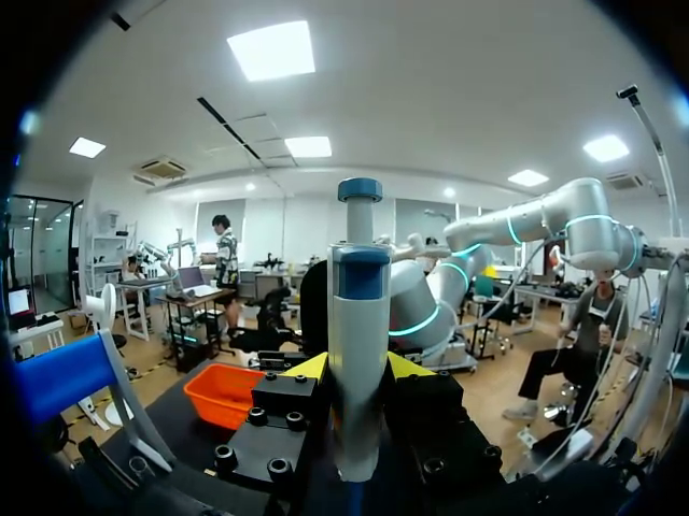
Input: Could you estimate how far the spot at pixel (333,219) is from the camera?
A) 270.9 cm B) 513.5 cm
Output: B
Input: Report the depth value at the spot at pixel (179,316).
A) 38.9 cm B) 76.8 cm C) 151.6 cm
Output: C
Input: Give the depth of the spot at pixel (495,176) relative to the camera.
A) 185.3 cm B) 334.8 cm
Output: B
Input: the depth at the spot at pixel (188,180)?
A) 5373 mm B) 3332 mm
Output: B
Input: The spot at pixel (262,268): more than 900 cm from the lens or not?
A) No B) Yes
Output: A
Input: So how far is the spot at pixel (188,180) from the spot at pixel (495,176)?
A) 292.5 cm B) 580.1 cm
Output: B
